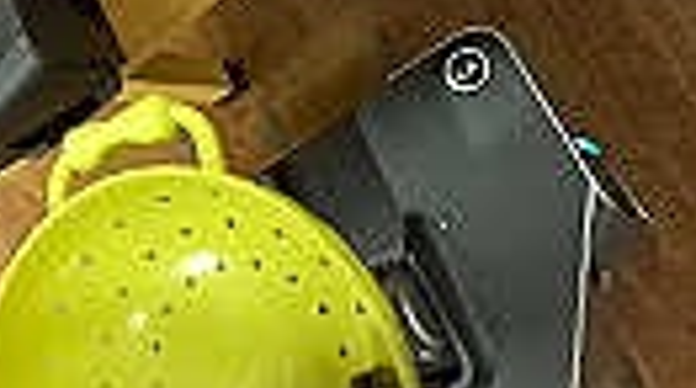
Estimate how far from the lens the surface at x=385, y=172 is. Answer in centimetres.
approx. 68.0 cm
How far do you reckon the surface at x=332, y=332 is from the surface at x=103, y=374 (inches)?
approx. 2.9 in
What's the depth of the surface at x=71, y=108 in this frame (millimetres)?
approx. 301 mm
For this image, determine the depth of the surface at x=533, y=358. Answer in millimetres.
approx. 586 mm
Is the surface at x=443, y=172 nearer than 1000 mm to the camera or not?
yes
